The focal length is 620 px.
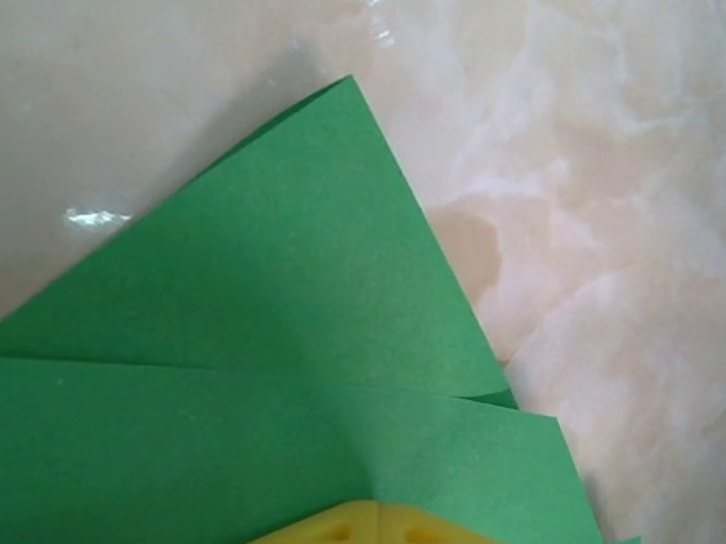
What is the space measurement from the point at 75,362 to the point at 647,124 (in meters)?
0.11

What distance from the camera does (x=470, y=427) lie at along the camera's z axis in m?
0.10

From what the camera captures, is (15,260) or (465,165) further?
(465,165)

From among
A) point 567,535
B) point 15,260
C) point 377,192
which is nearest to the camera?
point 15,260

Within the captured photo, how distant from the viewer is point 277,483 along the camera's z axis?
0.08 m

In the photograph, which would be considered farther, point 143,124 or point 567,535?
point 567,535

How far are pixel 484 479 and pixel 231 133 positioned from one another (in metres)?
0.07

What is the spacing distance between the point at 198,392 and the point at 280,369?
0.01m

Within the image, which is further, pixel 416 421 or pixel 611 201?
pixel 611 201

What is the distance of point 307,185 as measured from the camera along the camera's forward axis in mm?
78

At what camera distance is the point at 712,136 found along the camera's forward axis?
0.441 feet

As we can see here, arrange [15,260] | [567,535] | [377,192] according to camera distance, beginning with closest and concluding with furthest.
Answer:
[15,260]
[377,192]
[567,535]

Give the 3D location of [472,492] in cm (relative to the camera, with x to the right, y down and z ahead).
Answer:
(1.8, 3.6, 9.9)

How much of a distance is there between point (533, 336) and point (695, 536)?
95 mm

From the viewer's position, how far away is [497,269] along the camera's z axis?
0.333 ft

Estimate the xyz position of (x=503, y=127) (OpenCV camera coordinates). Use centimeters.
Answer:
(2.2, -2.3, 9.8)

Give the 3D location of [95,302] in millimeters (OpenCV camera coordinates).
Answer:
(-29, 3, 67)

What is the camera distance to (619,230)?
119 mm

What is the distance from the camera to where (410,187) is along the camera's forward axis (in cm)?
8.9

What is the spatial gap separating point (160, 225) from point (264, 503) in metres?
0.04

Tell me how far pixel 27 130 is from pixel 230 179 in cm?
2.1

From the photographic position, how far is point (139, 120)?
6.8cm

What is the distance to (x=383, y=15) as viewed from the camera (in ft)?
0.27
